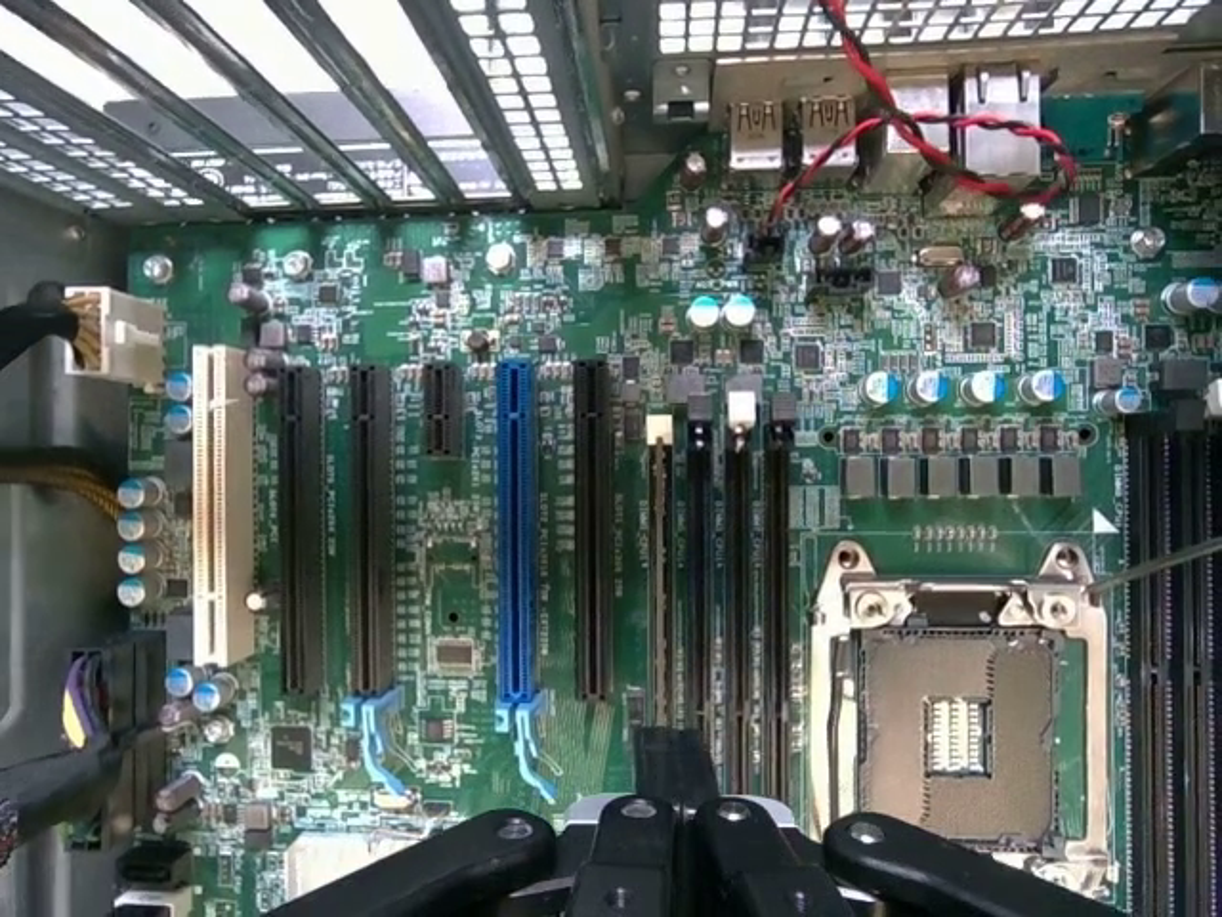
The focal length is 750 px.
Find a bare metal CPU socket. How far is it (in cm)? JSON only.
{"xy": [955, 719], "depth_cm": 19.8}
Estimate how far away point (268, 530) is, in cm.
21.3
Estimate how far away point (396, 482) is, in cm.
21.2
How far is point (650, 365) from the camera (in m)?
0.206
